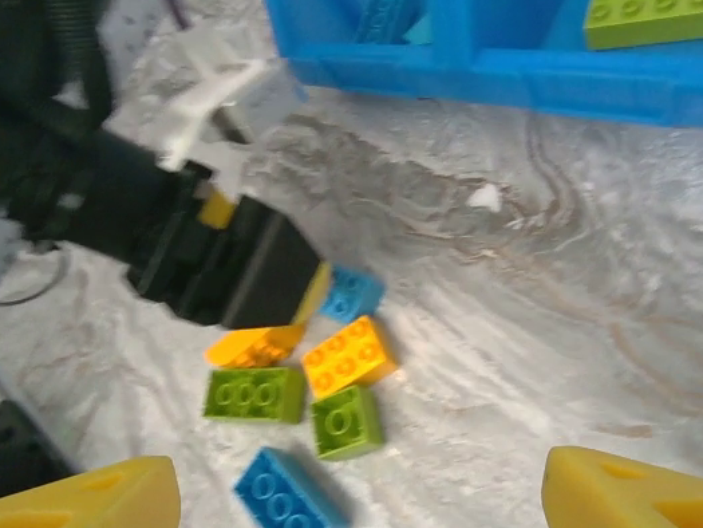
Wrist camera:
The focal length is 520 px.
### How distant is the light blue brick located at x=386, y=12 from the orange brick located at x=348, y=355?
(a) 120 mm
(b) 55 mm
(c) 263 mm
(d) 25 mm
(c)

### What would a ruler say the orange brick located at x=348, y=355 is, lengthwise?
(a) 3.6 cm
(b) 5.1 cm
(b)

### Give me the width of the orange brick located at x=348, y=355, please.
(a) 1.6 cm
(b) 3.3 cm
(b)

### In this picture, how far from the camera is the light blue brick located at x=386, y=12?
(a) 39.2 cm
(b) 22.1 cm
(a)

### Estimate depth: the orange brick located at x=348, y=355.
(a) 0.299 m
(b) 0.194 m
(a)

